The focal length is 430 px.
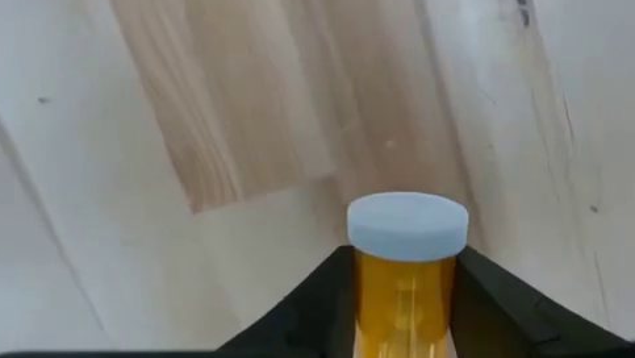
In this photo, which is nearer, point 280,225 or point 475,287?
point 475,287

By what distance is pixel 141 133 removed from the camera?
4.94 inches

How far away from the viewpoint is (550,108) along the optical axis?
0.352ft

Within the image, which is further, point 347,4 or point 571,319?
point 347,4

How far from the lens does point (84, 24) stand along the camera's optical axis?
0.12 metres

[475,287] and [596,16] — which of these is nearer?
[475,287]

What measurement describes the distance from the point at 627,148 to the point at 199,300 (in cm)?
13.0

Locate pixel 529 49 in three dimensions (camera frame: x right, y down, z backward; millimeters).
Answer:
(54, -33, -105)

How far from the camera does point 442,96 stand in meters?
0.11

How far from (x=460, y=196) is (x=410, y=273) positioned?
0.04m

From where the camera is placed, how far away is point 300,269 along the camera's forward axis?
0.13m

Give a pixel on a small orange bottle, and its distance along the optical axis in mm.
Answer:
(405, 313), 91 mm

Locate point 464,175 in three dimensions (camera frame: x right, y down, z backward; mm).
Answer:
(41, -1, -114)

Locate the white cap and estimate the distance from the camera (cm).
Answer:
(409, 225), 9.2 cm

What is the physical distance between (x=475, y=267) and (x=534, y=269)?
0.141ft

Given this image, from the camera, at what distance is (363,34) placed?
0.364ft

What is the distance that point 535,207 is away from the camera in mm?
113

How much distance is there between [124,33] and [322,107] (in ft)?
0.19

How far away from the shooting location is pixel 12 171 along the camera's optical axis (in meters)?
0.13
